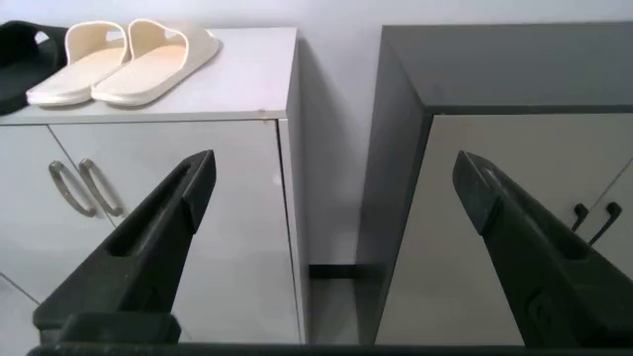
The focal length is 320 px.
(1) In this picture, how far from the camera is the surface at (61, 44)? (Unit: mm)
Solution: 427 mm
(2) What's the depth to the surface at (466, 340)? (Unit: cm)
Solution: 67 cm
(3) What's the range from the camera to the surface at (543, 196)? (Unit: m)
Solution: 0.41 m
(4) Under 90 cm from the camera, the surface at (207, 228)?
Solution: Yes
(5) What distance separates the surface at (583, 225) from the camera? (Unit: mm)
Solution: 449 mm
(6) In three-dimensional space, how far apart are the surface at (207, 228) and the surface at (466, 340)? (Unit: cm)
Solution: 58 cm
